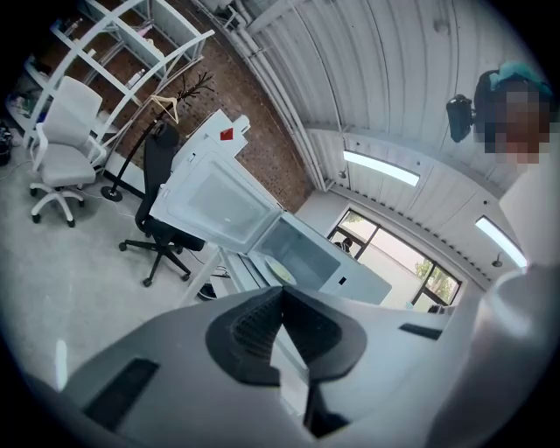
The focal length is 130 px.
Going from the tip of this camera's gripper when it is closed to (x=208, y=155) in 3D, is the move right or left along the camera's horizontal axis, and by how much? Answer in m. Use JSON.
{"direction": "left", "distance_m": 0.171}

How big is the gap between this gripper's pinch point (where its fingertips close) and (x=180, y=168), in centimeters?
30.8

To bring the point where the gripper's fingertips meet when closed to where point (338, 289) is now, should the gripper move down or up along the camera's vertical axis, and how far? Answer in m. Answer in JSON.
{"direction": "down", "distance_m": 0.113}

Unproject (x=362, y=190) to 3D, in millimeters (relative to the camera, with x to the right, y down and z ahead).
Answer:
(1943, -742, 2790)

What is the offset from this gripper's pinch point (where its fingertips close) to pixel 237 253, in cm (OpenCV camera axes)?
(-17.0, 6.7, 36.5)

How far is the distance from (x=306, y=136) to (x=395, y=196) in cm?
209.3

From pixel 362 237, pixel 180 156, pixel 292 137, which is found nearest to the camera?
pixel 180 156

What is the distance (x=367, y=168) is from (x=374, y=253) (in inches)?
73.64

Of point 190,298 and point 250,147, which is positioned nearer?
point 190,298

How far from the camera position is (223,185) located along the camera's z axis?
318mm

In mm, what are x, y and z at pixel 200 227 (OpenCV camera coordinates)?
(-219, 18, 329)

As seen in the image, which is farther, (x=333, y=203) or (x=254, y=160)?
(x=333, y=203)

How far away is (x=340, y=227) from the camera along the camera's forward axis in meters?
3.140

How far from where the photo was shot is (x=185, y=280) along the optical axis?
3.131 ft

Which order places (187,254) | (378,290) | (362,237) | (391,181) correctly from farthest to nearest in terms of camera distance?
(362,237) → (391,181) → (187,254) → (378,290)

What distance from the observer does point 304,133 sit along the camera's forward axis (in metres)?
2.076

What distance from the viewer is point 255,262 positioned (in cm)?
44.9

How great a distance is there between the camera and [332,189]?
3.378 m

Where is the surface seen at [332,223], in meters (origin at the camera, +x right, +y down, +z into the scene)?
(1.270, 0.050, 3.131)

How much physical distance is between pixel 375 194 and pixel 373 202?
244 mm

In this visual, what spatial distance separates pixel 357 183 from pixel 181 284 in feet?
11.402

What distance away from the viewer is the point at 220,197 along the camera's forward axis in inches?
12.95

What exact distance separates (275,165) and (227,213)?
7.949 ft

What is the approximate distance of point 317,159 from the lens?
2865 mm

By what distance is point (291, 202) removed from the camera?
11.050ft

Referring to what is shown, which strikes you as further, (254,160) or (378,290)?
(254,160)

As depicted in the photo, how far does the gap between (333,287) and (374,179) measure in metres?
2.779
